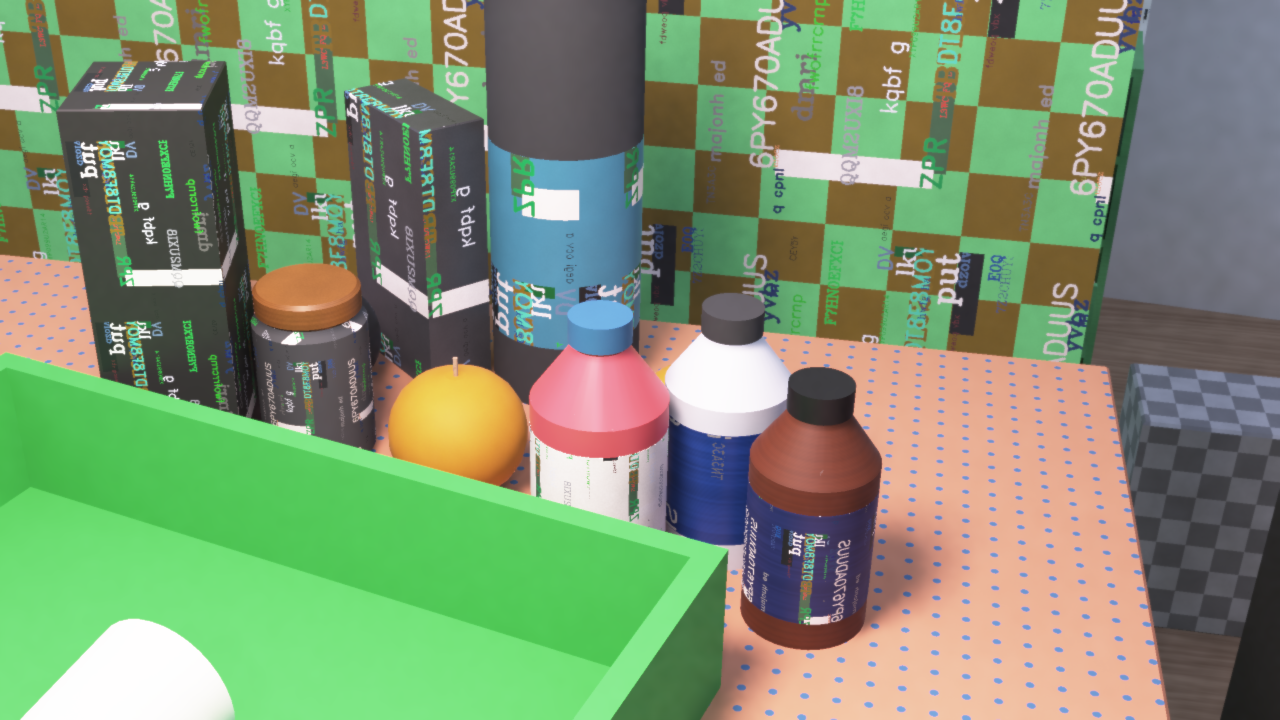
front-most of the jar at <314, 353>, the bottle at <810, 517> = The bottle.
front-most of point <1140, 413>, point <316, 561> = Point <316, 561>.
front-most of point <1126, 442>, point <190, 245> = Point <190, 245>.
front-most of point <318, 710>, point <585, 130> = Point <318, 710>.
